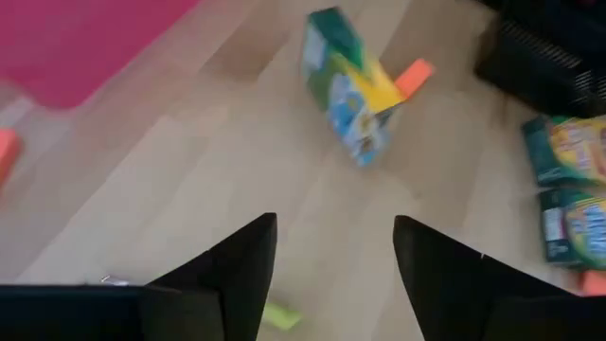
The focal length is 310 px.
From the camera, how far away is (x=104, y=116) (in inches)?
9.69

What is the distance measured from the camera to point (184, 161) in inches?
9.74

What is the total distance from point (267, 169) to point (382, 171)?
106 millimetres

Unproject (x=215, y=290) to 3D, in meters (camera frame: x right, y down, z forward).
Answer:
(-0.017, 0.022, 0.057)

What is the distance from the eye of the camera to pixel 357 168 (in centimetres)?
28.0

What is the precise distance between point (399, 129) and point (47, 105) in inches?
11.93

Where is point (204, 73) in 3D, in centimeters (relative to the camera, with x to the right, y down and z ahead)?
(-9.3, -9.2, 28.0)

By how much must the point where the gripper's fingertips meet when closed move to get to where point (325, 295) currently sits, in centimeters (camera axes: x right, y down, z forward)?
(0.5, 7.4, 12.5)

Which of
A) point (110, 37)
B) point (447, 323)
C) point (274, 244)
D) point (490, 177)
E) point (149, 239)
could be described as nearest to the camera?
point (447, 323)

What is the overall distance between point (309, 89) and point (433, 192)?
15.4 cm

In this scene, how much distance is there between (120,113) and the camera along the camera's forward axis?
0.820 feet

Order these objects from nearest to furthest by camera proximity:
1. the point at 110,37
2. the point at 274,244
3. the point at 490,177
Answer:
the point at 274,244
the point at 110,37
the point at 490,177

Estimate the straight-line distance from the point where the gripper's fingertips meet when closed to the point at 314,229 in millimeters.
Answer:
144

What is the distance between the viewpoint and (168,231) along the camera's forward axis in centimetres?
22.6

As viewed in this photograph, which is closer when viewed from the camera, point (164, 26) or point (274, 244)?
point (274, 244)

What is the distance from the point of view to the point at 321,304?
23.1 cm

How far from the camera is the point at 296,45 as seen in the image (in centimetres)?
31.5

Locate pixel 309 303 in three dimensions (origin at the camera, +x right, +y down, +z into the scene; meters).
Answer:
(0.002, 0.097, 0.229)

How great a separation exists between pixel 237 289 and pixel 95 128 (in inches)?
9.46

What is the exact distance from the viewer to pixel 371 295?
0.793 feet

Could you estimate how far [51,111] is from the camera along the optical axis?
0.781 feet

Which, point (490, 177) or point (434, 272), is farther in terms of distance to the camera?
point (490, 177)

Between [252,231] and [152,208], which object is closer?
[252,231]

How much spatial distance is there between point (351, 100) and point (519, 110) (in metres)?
0.244

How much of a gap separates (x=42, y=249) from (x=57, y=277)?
0.072 ft

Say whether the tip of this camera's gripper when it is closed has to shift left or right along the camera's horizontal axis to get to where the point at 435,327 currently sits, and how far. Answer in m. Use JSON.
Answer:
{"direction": "right", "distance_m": 0.023}

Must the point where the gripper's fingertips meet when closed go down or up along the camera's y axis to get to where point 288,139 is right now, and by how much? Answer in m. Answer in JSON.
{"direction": "up", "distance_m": 0.049}
